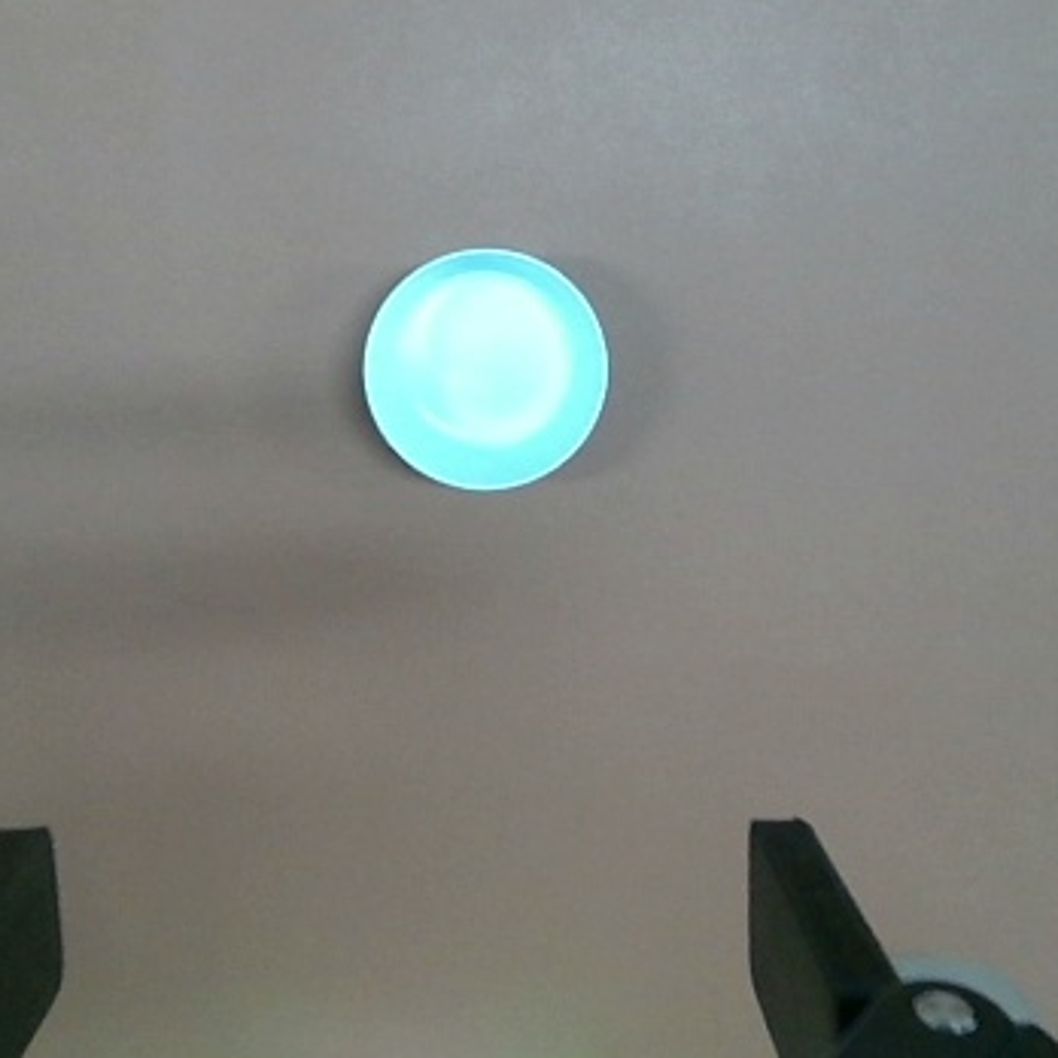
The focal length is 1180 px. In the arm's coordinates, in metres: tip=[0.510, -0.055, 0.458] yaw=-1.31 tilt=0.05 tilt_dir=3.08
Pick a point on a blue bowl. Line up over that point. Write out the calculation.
Blue bowl: pixel (484, 342)
Where the gripper would land: (465, 392)
Offset right in the picture: about 0.010 m
Offset up in the picture: about 0.025 m
Picture right, in the arm's axes = (cos(yaw), sin(yaw)) = (cos(-1.31), sin(-1.31)) = (0.258, -0.966)
Picture up, in the arm's axes = (-sin(yaw), cos(yaw)) = (0.966, 0.258)
Move = offset right * picture right + offset up * picture up = 0.010 * (0.258, -0.966) + 0.025 * (0.966, 0.258) = (0.027, -0.003) m
New position = tip + move = (0.510, -0.055) + (0.027, -0.003) = (0.537, -0.058) m
Length of the move = sqrt(0.027^2 + (-0.003)^2) = 0.027 m
Lined up already (within 0.02 m)? 0.027 >= 0.02, so no
